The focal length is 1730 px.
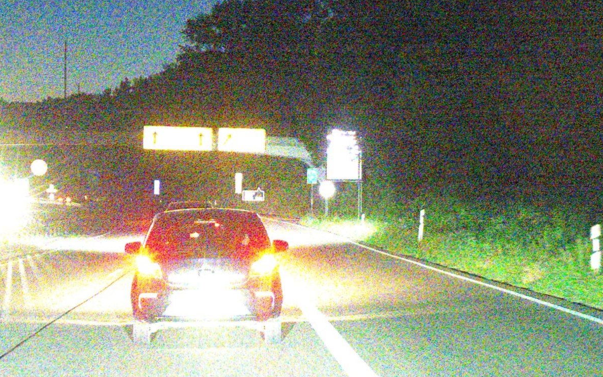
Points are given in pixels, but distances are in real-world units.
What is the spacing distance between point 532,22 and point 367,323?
2478cm

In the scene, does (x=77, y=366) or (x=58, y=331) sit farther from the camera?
(x=58, y=331)

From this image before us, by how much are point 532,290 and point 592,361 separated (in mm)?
11780

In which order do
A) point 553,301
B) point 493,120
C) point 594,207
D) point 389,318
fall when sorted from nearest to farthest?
point 389,318 < point 553,301 < point 594,207 < point 493,120

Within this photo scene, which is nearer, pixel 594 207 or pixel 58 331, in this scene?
pixel 58 331

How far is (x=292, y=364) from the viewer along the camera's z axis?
16.4m

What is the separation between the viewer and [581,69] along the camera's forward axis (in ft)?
123

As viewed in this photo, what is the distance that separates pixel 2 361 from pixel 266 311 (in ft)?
8.70

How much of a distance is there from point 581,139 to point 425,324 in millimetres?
20693

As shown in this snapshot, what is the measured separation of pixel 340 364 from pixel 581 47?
22.8 metres

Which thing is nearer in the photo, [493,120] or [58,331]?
[58,331]

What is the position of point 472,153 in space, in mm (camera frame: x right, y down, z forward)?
(6311, -1265, 64135)

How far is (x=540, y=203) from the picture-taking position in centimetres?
5010

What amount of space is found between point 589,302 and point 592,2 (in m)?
15.3

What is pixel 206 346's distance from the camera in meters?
18.4

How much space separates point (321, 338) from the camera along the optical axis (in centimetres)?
1940

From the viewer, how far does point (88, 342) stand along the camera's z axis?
1929 centimetres

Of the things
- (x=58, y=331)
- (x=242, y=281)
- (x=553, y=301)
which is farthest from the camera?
(x=553, y=301)

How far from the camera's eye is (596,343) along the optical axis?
18643 mm

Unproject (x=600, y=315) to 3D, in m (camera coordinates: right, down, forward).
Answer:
(3.93, 1.65, 22.84)

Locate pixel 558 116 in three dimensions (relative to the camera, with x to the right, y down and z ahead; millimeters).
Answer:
(6223, -1714, 42193)

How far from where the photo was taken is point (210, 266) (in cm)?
1725

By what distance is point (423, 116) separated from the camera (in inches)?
2753
